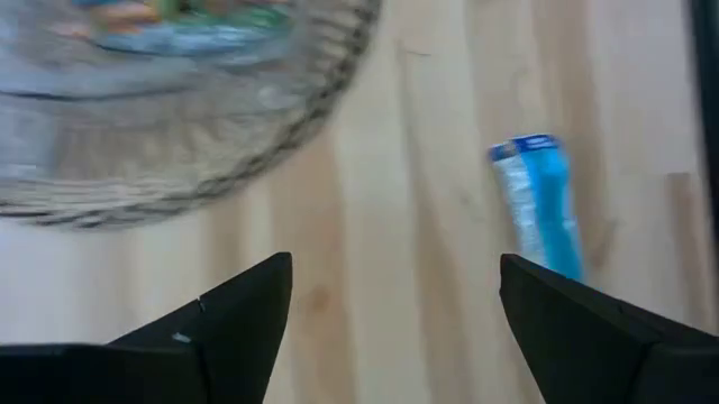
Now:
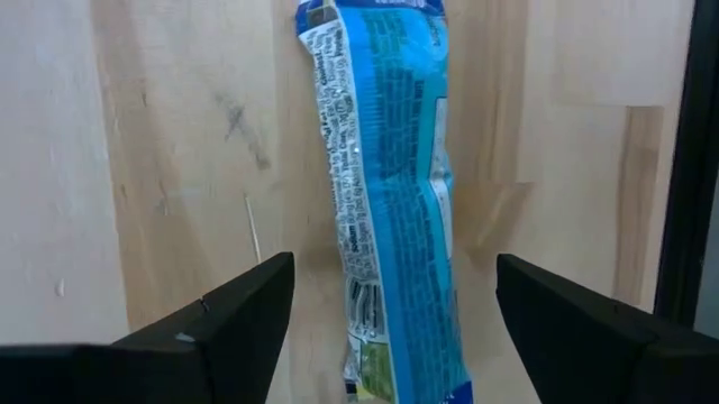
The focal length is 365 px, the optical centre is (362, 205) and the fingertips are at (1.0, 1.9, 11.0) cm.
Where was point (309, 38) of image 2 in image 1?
[500, 164]
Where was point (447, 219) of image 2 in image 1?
[576, 238]
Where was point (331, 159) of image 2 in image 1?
[517, 215]
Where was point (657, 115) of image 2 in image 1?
[685, 178]
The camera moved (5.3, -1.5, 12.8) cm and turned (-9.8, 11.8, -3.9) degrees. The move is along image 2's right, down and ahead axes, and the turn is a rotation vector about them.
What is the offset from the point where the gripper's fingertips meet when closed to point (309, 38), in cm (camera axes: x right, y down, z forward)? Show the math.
Same point in image 1: (500, 164)
Lens distortion: small
Without the rotation = (500, 164) rotated by (9.8, -11.8, 3.9) degrees = (427, 110)
Disparity in x = 427 - 309 = 118 px
Pixels from centre = 427 - 362 = 65 px
Depth = (focal length · move right - pixels from centre · move ahead) / disparity = (365 · 5.3 - 65 · 12.8) / 118 = (1934.5 - 832) / 118 = 1102.5 / 118 = 9.3 cm
Right of the camera = (x - centre x) · depth / focal length = (309 - 362) · 9.3 / 365 = -1.4 cm
Down from the camera = (y - centre y) · depth / focal length = (38 - 205) · 9.3 / 365 = -4.3 cm
From the fingertips = (right, down, depth) - fingertips = (-1.4, -4.3, 9.3) - (1.0, 1.9, 11.0) = (-2.4, -6.2, -1.7) cm
Between the fingers? no
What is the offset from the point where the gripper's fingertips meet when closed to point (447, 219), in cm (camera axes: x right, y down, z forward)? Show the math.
Same point in image 1: (576, 238)
Lens distortion: small
Without the rotation = (576, 238) rotated by (9.8, -11.8, 3.9) degrees = (484, 186)
Disparity in x = 484 - 447 = 37 px
Pixels from centre = 484 - 362 = 122 px
Depth = (focal length · move right - pixels from centre · move ahead) / disparity = (365 · 5.3 - 122 · 12.8) / 37 = (1934.5 - 1561.6) / 37 = 372.9 / 37 = 10.1 cm
Right of the camera = (x - centre x) · depth / focal length = (447 - 362) · 10.1 / 365 = 2.4 cm
Down from the camera = (y - centre y) · depth / focal length = (219 - 205) · 10.1 / 365 = 0.4 cm
From the fingertips = (right, down, depth) - fingertips = (2.4, 0.4, 10.1) - (1.0, 1.9, 11.0) = (1.4, -1.5, -0.9) cm
Between the fingers? maybe
